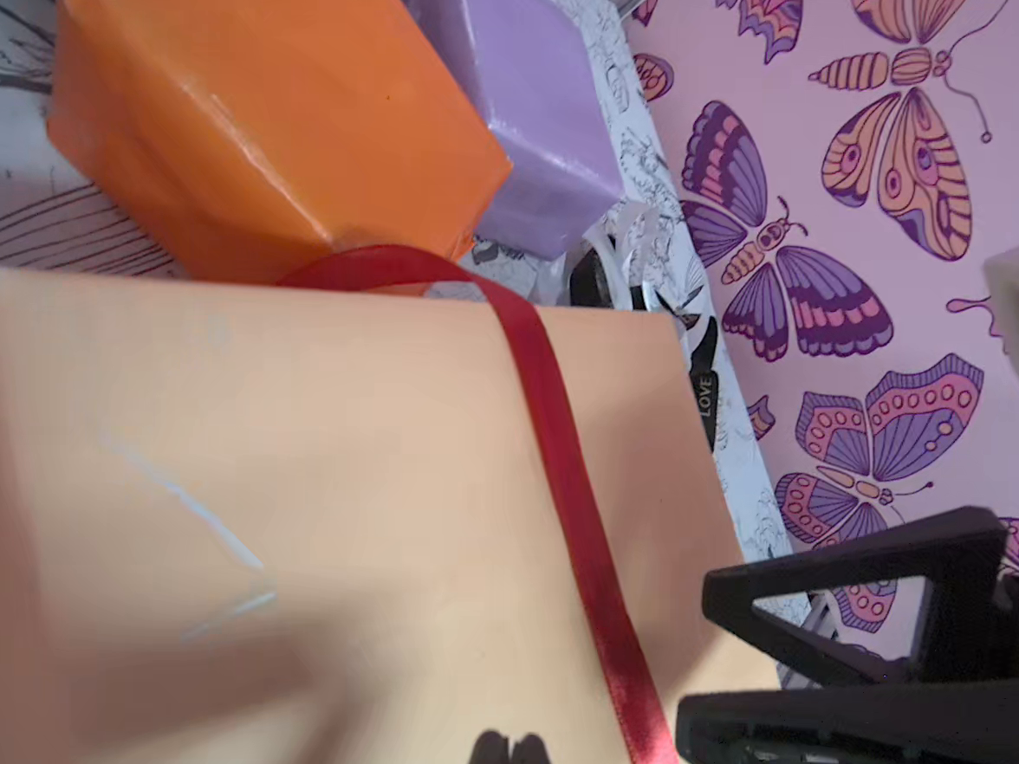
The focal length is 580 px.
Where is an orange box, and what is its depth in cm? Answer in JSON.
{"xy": [260, 106], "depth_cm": 19.8}
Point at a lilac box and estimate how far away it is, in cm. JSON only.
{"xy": [509, 44], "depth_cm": 33.2}
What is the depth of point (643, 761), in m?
0.163
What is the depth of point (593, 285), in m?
0.456
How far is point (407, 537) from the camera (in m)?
0.126
